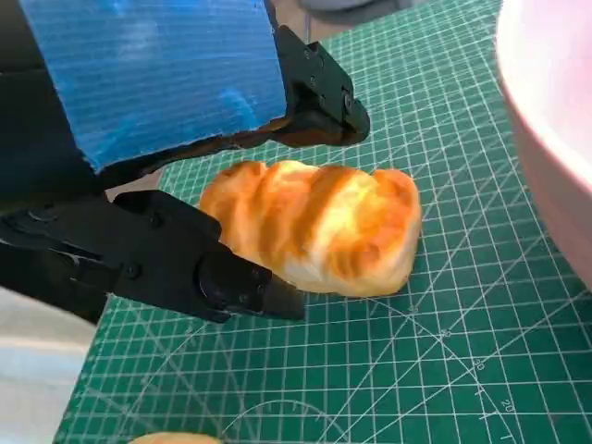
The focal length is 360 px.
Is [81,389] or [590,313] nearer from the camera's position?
[590,313]

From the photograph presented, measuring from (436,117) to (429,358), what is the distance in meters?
0.14

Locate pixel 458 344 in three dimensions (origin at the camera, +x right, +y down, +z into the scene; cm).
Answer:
(6.4, 4.7, 14.1)

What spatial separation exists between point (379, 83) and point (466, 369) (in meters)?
0.20

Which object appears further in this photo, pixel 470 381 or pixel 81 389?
pixel 81 389

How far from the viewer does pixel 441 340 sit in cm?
14.4

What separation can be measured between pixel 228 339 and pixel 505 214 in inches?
5.72

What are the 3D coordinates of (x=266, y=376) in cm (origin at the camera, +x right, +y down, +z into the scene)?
(-1.3, 6.9, 16.4)

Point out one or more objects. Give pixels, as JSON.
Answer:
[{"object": "golden striped bread loaf", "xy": [314, 227]}]

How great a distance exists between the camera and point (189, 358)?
185mm

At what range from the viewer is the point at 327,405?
146 mm

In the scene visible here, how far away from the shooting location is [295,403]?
0.15 meters

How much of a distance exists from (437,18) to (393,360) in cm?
27.0

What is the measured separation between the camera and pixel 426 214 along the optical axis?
0.18 m

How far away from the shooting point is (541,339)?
13.2cm

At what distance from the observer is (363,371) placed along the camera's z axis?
0.490 feet

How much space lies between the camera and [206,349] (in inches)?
7.25
